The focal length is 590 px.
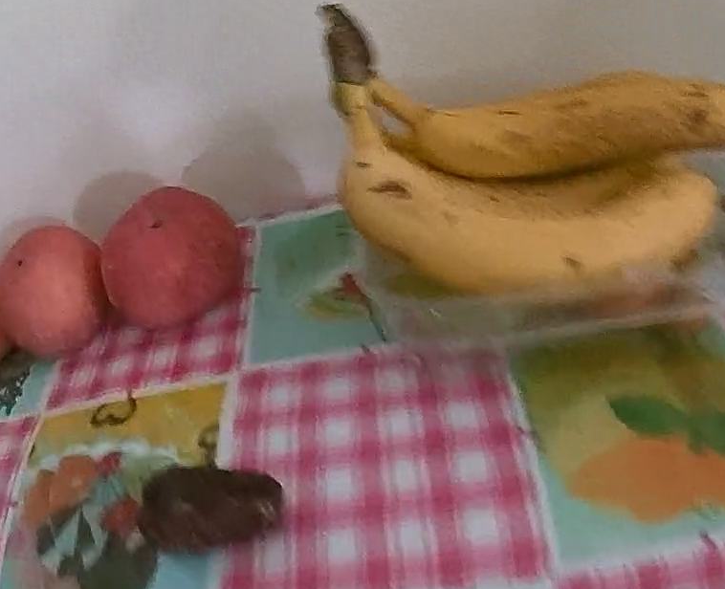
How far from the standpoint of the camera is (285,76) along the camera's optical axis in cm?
33.2

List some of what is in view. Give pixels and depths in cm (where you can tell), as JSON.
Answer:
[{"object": "clear plastic tray", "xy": [528, 318]}, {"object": "dark wrinkled fruit", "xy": [212, 507], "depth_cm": 19.7}]

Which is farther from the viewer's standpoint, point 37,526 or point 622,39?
point 622,39

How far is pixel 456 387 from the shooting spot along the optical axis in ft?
0.824

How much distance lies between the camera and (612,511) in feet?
0.631

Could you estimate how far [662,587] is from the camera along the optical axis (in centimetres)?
16.7

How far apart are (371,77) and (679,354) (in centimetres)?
17.9

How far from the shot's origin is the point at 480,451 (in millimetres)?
222

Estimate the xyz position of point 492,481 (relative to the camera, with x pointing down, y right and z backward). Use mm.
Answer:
(69, 50, -211)

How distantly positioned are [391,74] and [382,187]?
14.4 cm

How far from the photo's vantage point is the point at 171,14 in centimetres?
30.3

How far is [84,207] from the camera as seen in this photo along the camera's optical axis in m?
0.375

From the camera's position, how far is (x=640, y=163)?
24.5 centimetres

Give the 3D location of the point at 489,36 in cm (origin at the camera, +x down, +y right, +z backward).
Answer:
(-15.3, 7.2, -31.5)

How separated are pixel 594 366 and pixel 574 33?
20.0 cm

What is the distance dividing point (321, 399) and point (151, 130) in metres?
0.210

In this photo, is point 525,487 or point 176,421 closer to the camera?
point 525,487

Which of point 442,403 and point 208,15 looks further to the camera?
point 208,15
